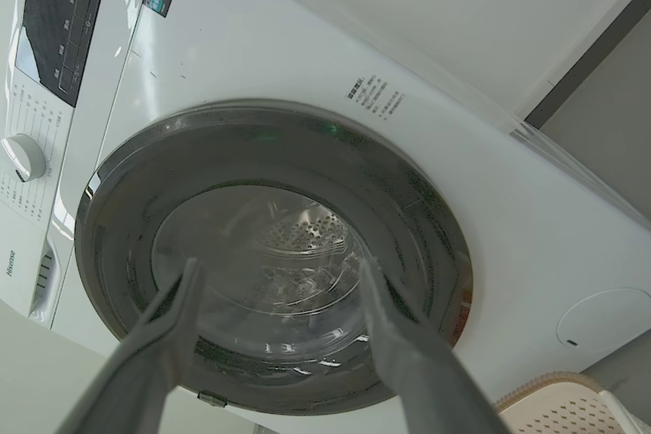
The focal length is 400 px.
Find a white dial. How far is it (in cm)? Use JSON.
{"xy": [22, 154], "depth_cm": 46.4}
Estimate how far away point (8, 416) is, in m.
1.265
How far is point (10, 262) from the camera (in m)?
0.593
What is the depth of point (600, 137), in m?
0.743
